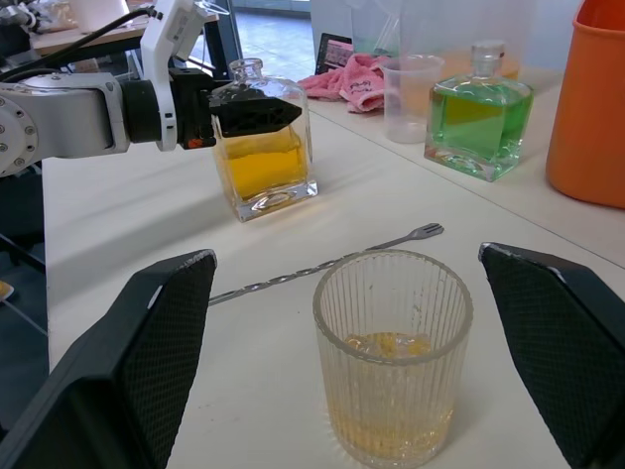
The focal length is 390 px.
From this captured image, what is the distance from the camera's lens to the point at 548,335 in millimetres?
75

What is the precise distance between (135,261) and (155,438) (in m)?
0.32

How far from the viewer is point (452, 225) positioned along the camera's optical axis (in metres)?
0.35

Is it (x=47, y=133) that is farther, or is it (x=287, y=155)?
(x=287, y=155)

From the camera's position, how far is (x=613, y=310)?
0.07 meters

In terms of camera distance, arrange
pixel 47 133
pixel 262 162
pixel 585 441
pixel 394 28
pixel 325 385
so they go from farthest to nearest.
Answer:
pixel 394 28
pixel 262 162
pixel 47 133
pixel 325 385
pixel 585 441

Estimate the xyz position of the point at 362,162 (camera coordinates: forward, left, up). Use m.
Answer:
(0.468, -0.060, 0.087)

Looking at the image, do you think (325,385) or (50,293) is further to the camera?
(50,293)

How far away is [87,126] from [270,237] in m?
0.17

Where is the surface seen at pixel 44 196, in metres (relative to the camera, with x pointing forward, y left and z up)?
(0.468, 0.326, 0.046)

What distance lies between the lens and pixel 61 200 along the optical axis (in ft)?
1.49

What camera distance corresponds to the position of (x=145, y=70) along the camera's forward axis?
0.32 metres

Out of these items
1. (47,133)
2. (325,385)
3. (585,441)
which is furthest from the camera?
(47,133)

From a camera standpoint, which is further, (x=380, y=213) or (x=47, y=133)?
(x=380, y=213)

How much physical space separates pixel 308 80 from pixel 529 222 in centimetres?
46.7

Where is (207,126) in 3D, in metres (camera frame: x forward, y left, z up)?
(0.333, 0.090, 0.093)

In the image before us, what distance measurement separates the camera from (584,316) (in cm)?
6.5

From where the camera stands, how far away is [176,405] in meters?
0.07

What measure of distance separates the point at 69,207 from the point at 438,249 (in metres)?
0.40

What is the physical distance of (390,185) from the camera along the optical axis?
1.376ft

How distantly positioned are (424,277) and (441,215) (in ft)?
0.63

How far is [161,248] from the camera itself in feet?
1.20

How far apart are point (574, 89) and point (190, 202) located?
14.79 inches
